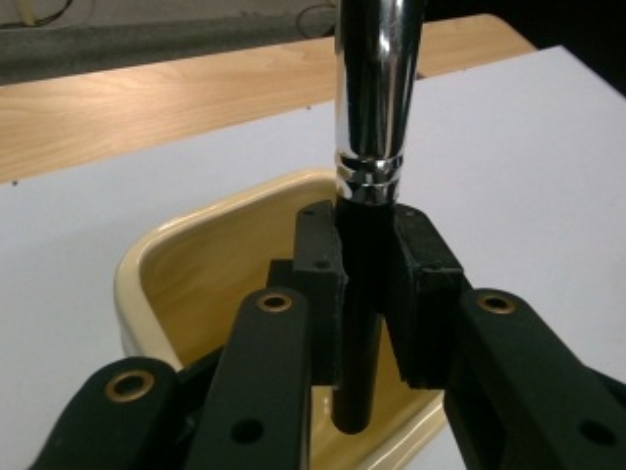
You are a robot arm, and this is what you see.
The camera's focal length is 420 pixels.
Q1. Along the viewing direction, how far away is the makeup brush @ (374, 118)?
A) 1.9 cm B) 3.9 cm C) 7.9 cm
A1. C

Q2. am i right that the surface at (20, 423) is further from camera than the surface at (490, 114)
A) No B) Yes
A2. A

Q3. Relative to the camera, is the surface at (554, 187) farther off than the surface at (308, 181)?
A) Yes B) No
A3. A

Q4. between the surface at (505, 222) and the surface at (362, 259) which is further from camera
A) the surface at (362, 259) B) the surface at (505, 222)
A4. B

Q5. Taking depth into account, what's the distance between the makeup brush @ (374, 118) and the surface at (490, 114)?
A) 18.6 cm B) 36.9 cm C) 26.2 cm D) 52.0 cm
A5. B

Q6. How far is the surface at (505, 222) away from the surface at (362, 259)?
A) 27.0 cm B) 12.4 cm
A6. A

Q7. Tell me the distance from the viewpoint to the surface at (141, 141).
A) 11.5 cm B) 18.2 cm C) 28.9 cm
A7. C

Q8. Now find how far the surface at (141, 141) is from the surface at (554, 187).
A) 9.5 cm B) 22.1 cm C) 33.7 cm D) 14.5 cm
A8. C

